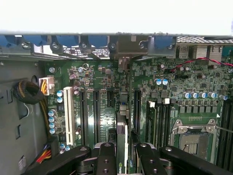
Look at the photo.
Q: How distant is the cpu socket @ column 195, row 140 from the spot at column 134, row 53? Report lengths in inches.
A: approx. 8.0 inches
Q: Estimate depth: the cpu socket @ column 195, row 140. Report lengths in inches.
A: approx. 9.1 inches
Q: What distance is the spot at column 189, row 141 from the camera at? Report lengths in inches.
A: approx. 9.1 inches
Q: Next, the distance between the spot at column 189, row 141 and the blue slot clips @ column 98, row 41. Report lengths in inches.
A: approx. 8.9 inches
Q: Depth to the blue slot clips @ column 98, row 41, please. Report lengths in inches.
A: approx. 3.5 inches
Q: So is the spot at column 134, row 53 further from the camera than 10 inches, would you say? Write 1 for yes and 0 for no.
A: 0
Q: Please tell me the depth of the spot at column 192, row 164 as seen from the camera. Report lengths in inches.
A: approx. 3.1 inches
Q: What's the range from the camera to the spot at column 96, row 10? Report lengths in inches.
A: approx. 2.3 inches
